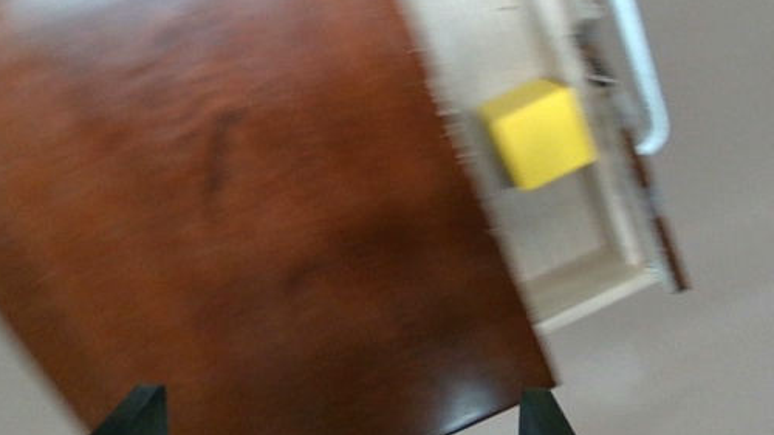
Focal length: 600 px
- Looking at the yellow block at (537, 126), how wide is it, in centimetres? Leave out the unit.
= 5.4
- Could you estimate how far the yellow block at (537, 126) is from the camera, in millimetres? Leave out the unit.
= 355
